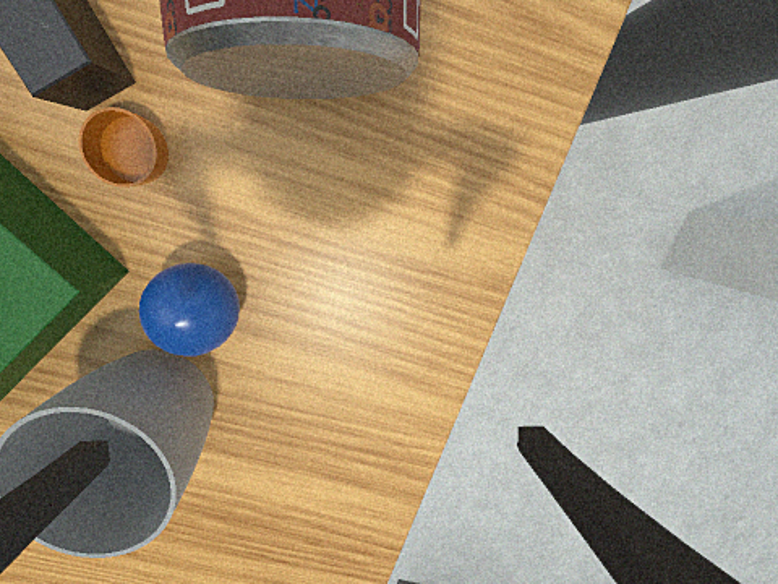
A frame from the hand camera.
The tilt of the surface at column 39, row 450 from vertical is 2 degrees.
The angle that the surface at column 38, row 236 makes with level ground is 90 degrees.
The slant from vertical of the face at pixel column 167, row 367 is 8 degrees.
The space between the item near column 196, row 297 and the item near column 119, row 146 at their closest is 1.5 inches.
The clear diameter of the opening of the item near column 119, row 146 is 1.2 inches.
